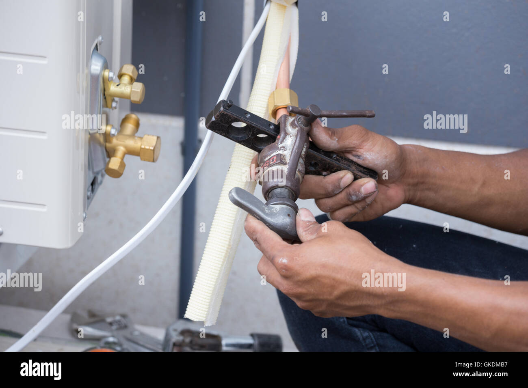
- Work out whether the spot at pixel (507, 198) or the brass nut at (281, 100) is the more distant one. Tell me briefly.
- The spot at pixel (507, 198).
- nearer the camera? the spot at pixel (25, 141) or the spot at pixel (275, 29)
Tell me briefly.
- The spot at pixel (25, 141), I think.
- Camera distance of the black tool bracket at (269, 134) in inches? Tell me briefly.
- Somewhere near 25 in.
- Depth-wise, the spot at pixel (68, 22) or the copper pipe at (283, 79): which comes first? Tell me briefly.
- Looks like the spot at pixel (68, 22).
